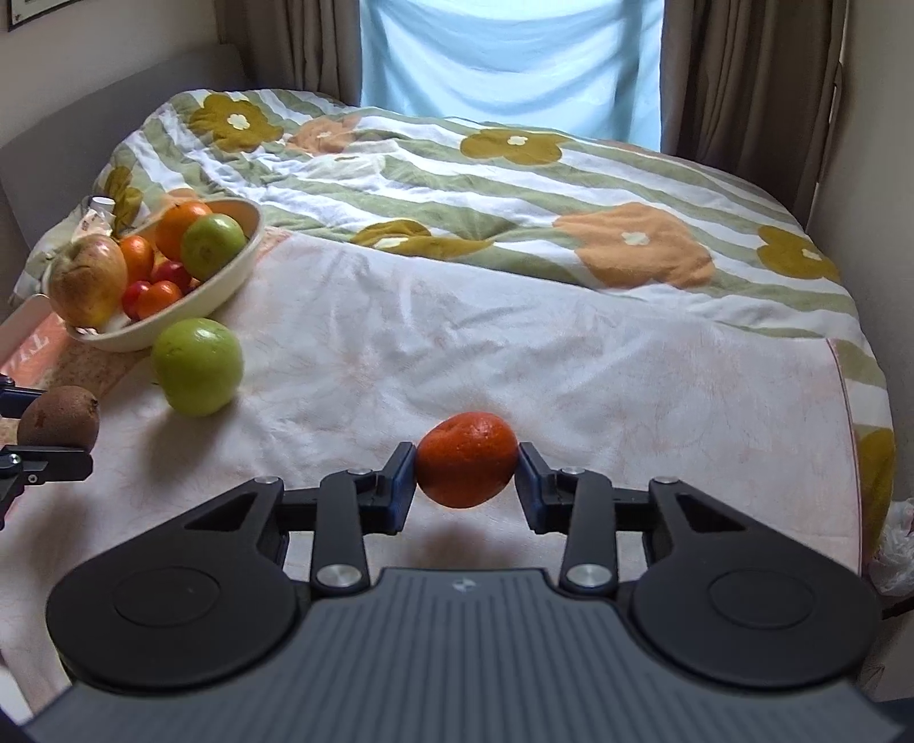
Determine whether the tangerine is wider than 2 cm. Return a boolean. true
The blue curtain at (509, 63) or the tangerine: which one is farther away from the camera? the blue curtain
Let me check the distance from the tangerine at (466, 459) to the blue curtain. 152.1 cm
What depth would a depth sensor at the camera report for the floral quilt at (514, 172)? 86.7 cm
